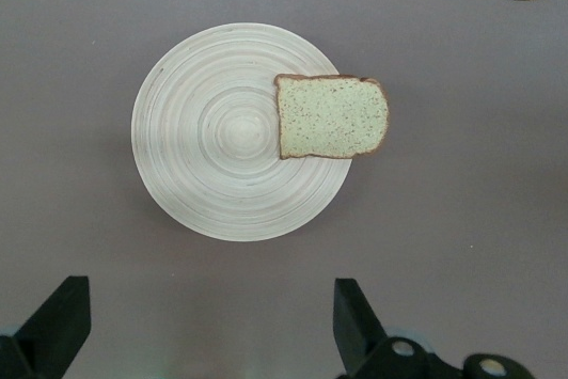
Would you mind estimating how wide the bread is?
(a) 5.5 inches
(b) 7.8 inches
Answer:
a
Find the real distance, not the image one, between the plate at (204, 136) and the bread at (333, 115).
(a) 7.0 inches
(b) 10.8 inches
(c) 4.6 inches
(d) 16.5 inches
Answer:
a
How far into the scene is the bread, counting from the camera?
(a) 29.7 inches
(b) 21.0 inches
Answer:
b
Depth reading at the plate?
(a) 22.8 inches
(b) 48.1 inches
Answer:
a
